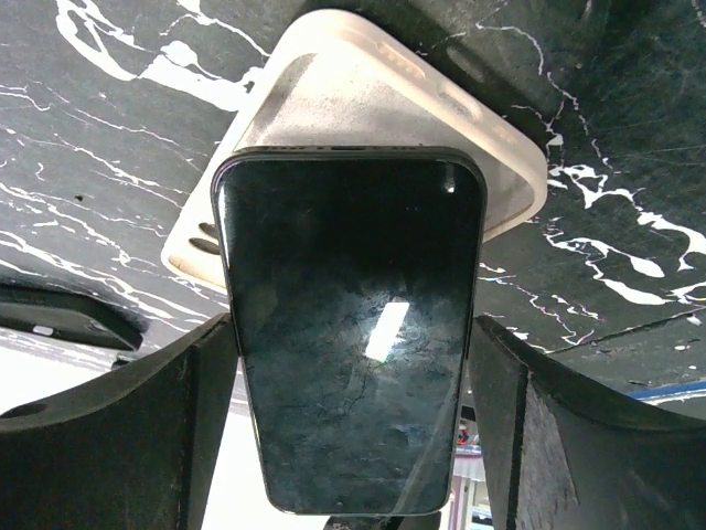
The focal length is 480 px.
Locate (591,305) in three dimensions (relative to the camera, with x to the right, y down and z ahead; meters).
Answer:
(0.093, 0.016, 0.180)

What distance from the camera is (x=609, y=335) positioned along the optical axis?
19.8 cm

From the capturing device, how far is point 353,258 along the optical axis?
12.5 cm

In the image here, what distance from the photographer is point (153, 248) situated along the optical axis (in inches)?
8.95

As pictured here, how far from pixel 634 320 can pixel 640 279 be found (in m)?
0.03

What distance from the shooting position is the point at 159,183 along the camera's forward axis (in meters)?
0.17

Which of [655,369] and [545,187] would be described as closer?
[545,187]

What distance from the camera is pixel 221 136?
0.472 ft

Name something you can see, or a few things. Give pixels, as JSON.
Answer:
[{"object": "black phone case", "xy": [31, 316]}]

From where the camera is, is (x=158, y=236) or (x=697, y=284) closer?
(x=697, y=284)

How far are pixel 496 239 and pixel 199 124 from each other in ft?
0.32

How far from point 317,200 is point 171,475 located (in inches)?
2.67

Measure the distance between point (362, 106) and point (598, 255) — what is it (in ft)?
0.30

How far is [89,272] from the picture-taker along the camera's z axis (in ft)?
0.91

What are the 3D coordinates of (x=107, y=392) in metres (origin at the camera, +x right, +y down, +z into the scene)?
(-0.043, 0.023, 0.087)

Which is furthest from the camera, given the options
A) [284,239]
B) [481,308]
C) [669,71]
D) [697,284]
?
[481,308]

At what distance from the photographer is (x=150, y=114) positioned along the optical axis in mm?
143

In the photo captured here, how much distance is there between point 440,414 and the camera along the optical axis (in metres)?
0.15
